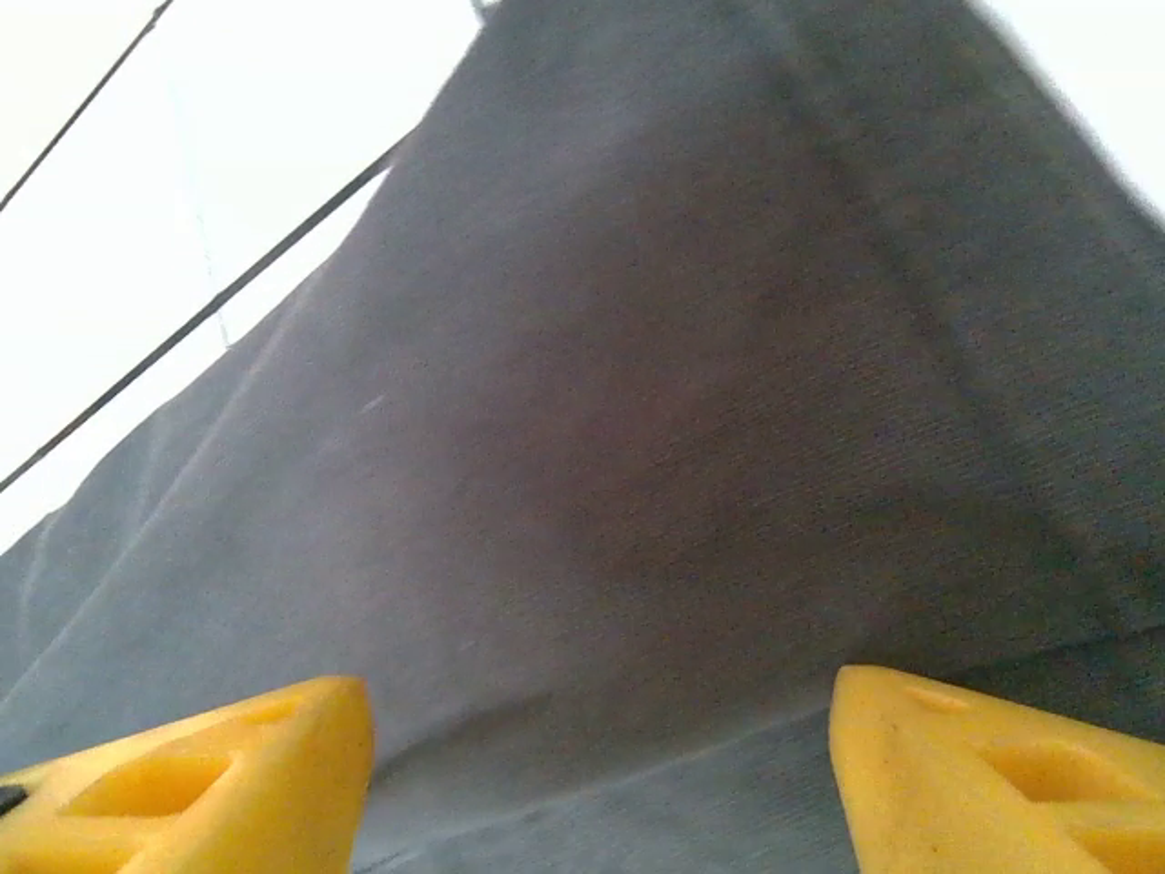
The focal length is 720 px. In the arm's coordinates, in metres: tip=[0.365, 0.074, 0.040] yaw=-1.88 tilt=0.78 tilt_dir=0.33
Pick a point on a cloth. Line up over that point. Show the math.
Cloth: at (721, 368)
Spot straight below the gripper: (678, 677)
Gap right in the image ≈ 0.009 m
Gap up in the image ≈ 0.049 m
Image right, in the arm's axes = (cos(yaw), sin(yaw)) = (cos(-1.88), sin(-1.88)) = (-0.304, -0.953)
Image up, in the arm's axes = (-sin(yaw), cos(yaw)) = (0.953, -0.304)
Move = gap right * image right + gap up * image up = 0.009 * (-0.304, -0.953) + 0.049 * (0.953, -0.304) = (0.044, -0.023) m
New position = tip + move = (0.365, 0.074) + (0.044, -0.023) = (0.409, 0.051) m
Distance to move = sqrt(0.044^2 + (-0.023)^2) = 0.050 m
Lined up before moving (within 0.02 m)? 0.050 >= 0.02, so no
